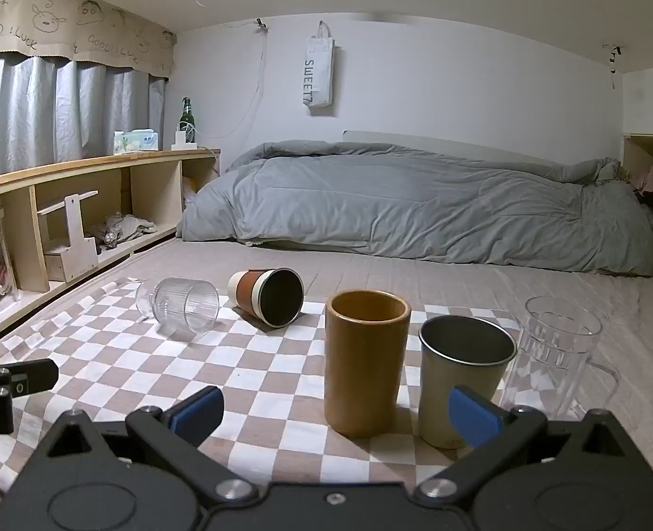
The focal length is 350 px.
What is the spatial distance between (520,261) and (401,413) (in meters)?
0.95

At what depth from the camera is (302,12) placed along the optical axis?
4.123ft

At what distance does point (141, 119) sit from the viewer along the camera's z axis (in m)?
1.30

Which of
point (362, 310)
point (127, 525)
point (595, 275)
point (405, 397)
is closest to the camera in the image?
point (127, 525)

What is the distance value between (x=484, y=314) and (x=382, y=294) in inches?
12.05

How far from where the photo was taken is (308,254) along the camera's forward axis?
110.6cm

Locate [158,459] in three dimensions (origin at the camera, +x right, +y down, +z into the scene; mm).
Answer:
(-39, 43, 64)

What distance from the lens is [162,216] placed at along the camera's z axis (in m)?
1.25

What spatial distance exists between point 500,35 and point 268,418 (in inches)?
66.72

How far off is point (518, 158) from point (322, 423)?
1.45 m

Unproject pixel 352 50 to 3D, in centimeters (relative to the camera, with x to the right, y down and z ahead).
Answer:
(10.0, -93.2, 130.4)

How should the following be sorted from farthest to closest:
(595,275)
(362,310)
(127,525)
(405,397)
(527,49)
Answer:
(527,49), (595,275), (405,397), (362,310), (127,525)

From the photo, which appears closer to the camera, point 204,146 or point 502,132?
point 502,132

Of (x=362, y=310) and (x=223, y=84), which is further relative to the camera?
(x=223, y=84)

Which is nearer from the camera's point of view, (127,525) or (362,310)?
(127,525)

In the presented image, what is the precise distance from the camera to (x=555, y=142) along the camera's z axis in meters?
1.27

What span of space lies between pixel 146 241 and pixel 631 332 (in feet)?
4.60

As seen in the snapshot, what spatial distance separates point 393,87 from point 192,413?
150.8 centimetres

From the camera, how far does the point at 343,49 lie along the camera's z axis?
4.285ft

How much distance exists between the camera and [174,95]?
1.45 metres

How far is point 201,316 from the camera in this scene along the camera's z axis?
1.511ft

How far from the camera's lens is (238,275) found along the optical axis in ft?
1.70

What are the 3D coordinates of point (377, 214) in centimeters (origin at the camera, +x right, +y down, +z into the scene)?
(16.3, -16.7, 111.6)
